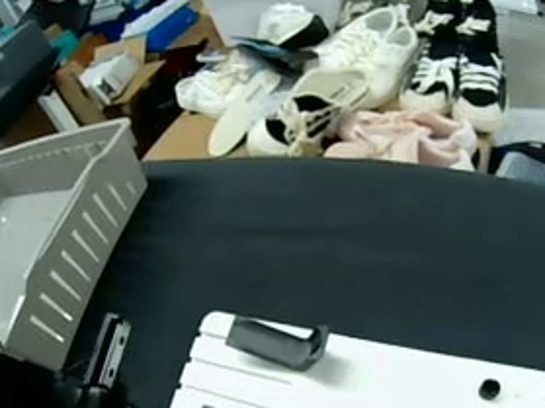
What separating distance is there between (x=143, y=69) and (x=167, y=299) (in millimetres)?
1654

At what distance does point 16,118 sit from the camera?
3.727ft

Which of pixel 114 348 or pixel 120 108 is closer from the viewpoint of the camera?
pixel 114 348

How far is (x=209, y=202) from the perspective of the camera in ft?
1.263

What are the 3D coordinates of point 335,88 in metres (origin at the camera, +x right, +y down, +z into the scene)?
(0.107, -0.218, 0.743)

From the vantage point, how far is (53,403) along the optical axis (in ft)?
0.462

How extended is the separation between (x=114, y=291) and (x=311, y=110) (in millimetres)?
478

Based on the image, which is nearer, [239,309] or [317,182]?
[239,309]

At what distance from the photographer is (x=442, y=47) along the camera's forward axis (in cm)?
78.2

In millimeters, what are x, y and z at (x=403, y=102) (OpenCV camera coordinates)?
(243, -208, 764)

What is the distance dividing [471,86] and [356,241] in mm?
559

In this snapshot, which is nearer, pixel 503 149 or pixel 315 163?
pixel 315 163

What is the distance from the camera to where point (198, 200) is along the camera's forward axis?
39.2 centimetres

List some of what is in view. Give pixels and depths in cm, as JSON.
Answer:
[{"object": "grey slatted box", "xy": [28, 227], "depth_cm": 47.7}]

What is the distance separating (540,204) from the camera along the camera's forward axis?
11.38 inches

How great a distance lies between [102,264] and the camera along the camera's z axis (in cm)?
37.2

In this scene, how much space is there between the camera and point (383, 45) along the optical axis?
82.1 centimetres

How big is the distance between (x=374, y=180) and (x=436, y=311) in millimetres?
134
